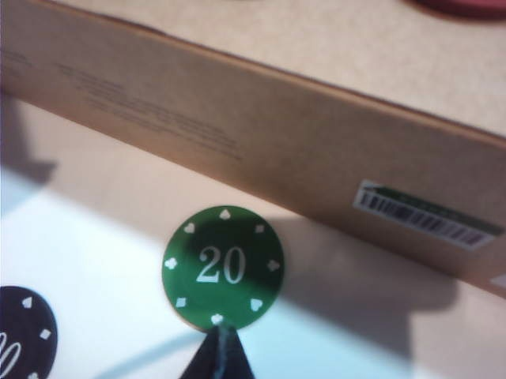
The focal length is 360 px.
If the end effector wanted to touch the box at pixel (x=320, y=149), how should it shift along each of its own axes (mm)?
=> right by 21, up by 51, forward by 3
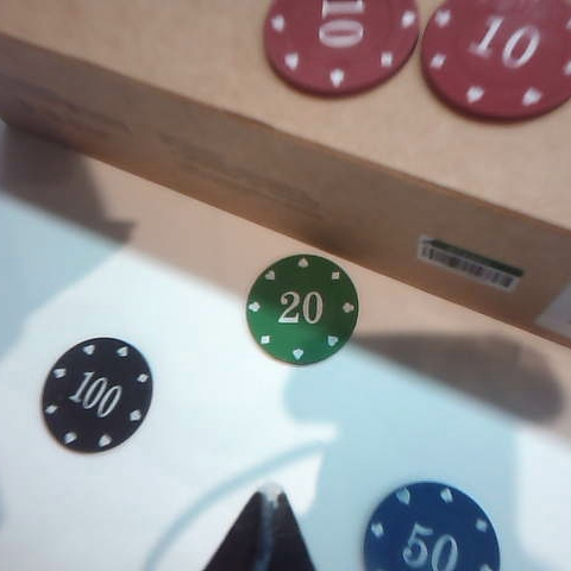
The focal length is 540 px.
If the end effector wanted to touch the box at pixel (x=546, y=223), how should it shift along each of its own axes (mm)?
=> right by 56, up by 33, forward by 44
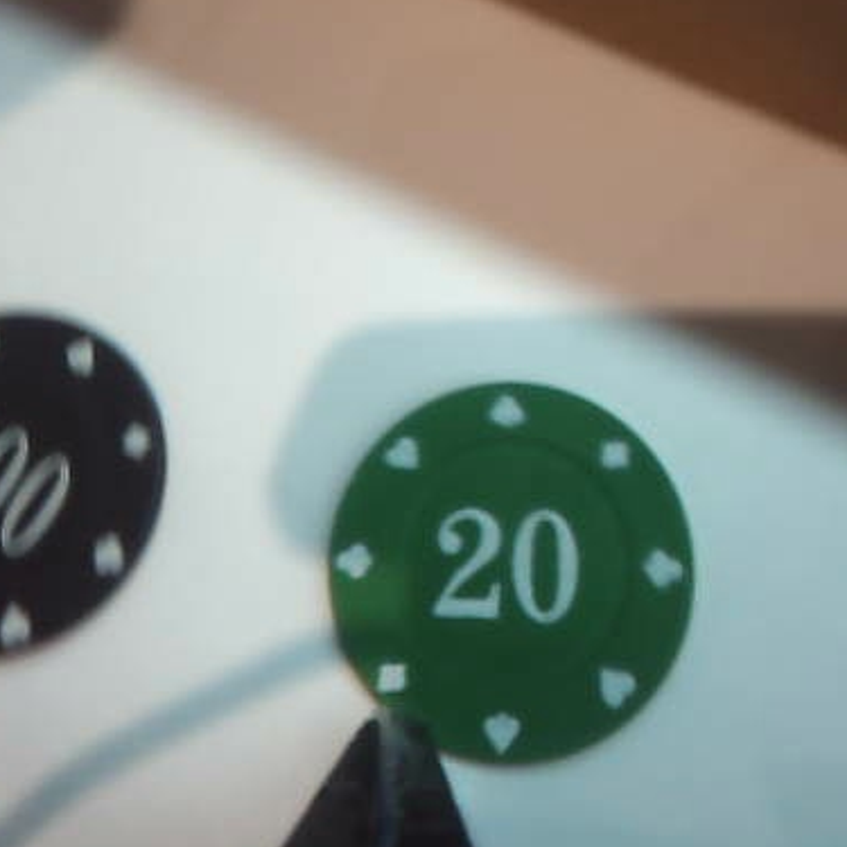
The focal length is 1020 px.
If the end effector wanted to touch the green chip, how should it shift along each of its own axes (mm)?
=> right by 11, up by 5, forward by 18
